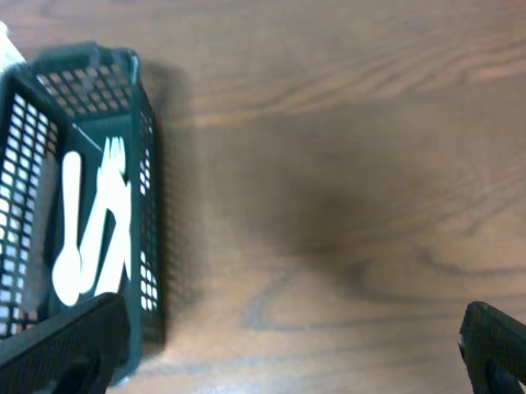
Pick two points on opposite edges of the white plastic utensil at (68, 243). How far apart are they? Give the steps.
Physical span ≈ 15.5 cm
Endpoints: (64, 303), (76, 152)
Span in pixels = √((76 - 64)² + (303 - 152)²) = 151 px
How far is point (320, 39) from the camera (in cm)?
44.9
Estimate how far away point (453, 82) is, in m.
0.416
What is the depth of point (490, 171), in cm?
36.9
